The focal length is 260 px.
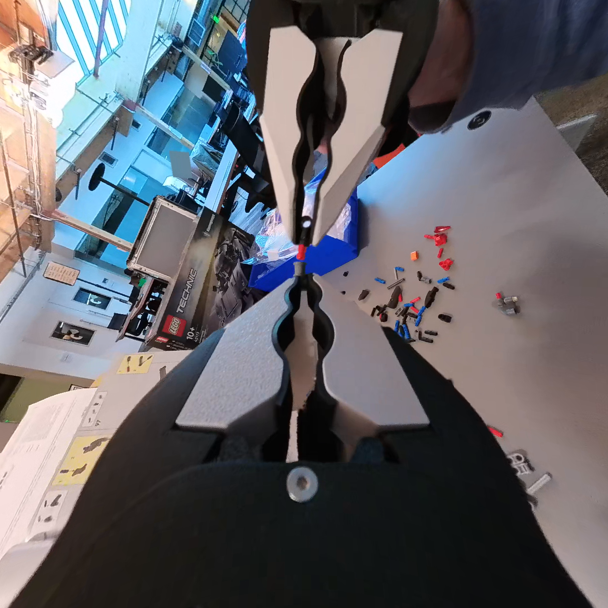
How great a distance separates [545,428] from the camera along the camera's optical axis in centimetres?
24.0

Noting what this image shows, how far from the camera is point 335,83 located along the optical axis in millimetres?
144

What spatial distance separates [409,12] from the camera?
0.386 feet

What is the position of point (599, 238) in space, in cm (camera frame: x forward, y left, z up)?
(26.4, -30.2, 6.7)

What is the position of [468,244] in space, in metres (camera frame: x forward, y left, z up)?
(0.369, -0.234, 0.086)

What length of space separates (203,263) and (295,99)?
0.561 meters

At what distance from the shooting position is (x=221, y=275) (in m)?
0.657

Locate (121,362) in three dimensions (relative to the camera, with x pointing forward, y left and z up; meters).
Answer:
(0.457, 0.325, -0.103)

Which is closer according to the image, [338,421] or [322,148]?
[338,421]

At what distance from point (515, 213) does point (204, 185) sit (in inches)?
214.76

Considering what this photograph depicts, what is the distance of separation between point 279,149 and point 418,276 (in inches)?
13.22

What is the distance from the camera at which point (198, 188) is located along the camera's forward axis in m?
4.719

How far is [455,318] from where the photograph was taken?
0.342 meters

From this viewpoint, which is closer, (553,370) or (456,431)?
(456,431)

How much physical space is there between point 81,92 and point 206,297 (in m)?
7.207

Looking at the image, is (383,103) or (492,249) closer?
(383,103)

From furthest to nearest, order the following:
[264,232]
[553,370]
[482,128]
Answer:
[264,232], [482,128], [553,370]

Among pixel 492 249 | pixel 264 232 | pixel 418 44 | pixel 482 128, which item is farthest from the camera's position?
pixel 264 232

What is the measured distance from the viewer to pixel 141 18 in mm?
4691

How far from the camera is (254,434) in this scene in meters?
0.068

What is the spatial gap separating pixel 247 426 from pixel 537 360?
0.323 meters

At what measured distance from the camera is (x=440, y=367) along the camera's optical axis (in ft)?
1.091

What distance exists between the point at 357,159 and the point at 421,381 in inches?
4.22
